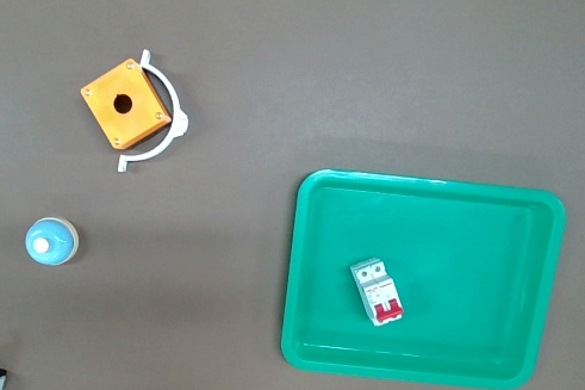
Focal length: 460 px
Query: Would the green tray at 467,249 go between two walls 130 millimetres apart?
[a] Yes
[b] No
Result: b
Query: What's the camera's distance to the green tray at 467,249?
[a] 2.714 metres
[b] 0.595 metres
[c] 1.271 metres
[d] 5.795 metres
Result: b
